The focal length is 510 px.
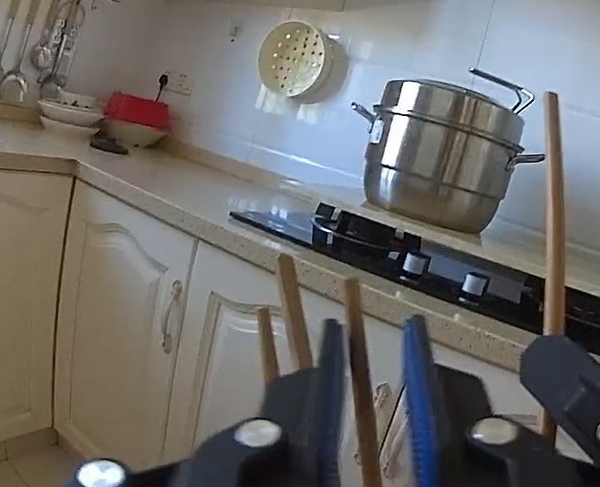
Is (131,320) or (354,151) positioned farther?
(354,151)

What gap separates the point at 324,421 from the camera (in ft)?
0.297

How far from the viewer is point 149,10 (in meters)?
1.627

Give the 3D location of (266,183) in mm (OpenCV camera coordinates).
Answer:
(-97, -170, 1451)

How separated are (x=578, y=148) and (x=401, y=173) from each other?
48.5 centimetres

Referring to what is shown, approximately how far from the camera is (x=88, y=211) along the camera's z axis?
1029mm

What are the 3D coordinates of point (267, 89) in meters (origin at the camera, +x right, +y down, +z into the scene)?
(-0.104, -0.457, 1.484)

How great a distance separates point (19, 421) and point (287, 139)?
1.074m

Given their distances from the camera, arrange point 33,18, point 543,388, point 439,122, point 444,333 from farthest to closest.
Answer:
point 33,18 > point 439,122 > point 444,333 > point 543,388

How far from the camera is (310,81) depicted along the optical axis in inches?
52.95

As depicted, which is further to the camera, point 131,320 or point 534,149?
point 534,149

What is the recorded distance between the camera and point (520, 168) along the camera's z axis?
1.097 metres

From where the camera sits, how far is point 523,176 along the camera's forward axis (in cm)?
109.4

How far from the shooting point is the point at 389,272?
783mm

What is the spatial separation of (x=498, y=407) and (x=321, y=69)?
1.012 meters

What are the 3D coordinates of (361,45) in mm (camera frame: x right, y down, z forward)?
(160, -538, 1313)

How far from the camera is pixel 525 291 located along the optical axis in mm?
859

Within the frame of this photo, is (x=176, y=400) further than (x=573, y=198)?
No

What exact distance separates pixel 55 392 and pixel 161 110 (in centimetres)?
93.3

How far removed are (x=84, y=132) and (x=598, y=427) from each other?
1.539 meters

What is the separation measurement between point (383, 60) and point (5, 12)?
3.707ft

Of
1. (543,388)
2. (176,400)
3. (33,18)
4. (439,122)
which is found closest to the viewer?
(543,388)

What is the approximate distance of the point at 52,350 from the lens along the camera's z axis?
1.132 m
